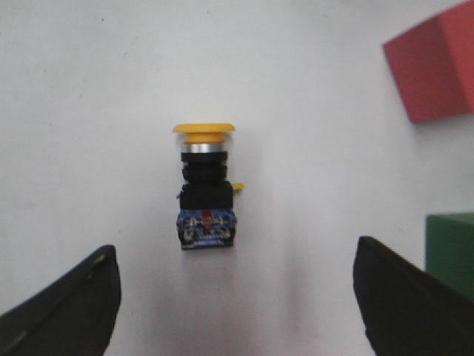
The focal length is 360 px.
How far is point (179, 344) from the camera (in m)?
0.246
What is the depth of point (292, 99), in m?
0.246
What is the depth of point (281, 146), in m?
0.247
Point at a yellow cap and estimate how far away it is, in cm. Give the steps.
Position in the image: (198, 133)
Edge pixels: (204, 123), (204, 142)
Size in pixels = 142 - 123 = 19 px
True size ≈ 1.1 cm
Depth = focal length * true size / size in pixels = 360 * 1.1 / 19 = 20.8 cm
